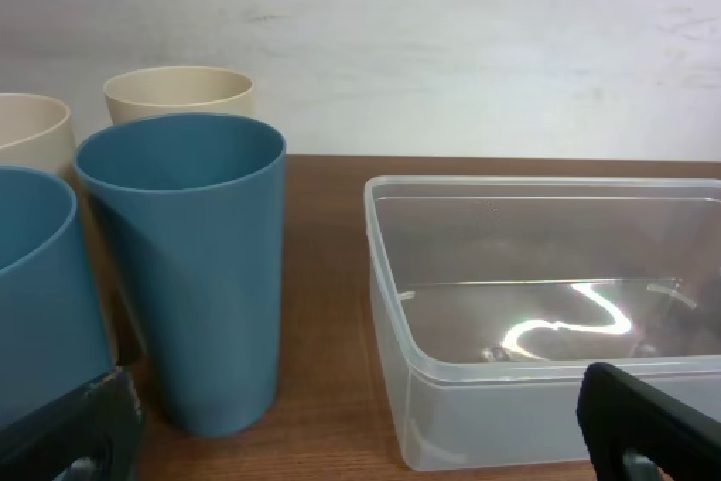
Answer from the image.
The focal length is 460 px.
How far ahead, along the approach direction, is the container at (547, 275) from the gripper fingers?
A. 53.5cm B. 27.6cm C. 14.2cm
B.
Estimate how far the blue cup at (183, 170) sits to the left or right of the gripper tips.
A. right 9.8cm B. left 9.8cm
B.
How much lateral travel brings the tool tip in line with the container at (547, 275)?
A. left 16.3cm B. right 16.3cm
B.
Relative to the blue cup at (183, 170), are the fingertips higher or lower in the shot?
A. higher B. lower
B.
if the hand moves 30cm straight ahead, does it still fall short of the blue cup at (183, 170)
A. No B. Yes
A.
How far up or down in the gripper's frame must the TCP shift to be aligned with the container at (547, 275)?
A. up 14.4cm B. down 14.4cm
B.
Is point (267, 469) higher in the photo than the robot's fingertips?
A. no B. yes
A.
